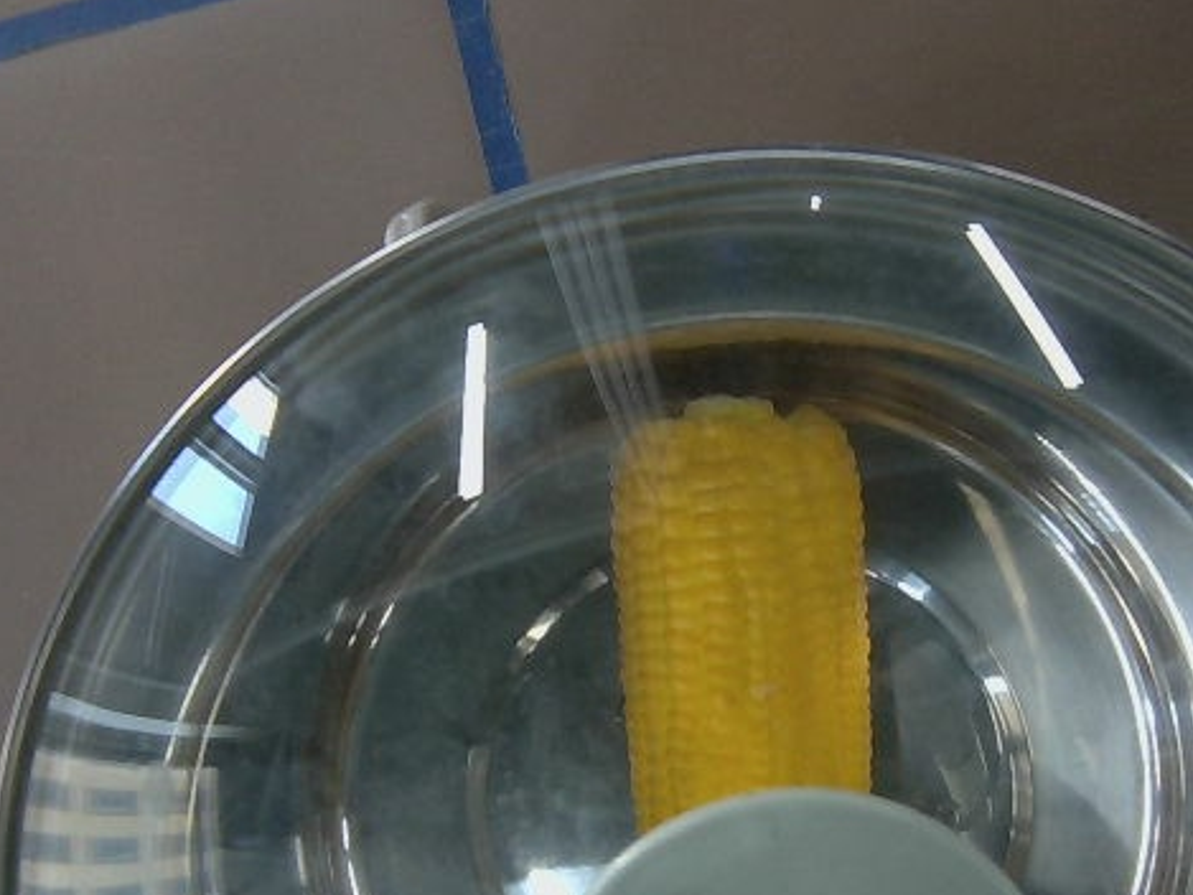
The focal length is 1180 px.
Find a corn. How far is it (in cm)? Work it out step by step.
Position in the image: (738, 525)
Endpoints: (618, 617), (864, 602)
Apparent size = √((864 - 618)² + (617 - 602)²) = 246 px
Real size ≈ 4.9 cm
Depth = focal length × real size / apparent size = 1180 × 4.9 / 246 = 23.5 cm
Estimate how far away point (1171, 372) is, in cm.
19.2
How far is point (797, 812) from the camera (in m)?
0.15
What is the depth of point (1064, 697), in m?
0.28
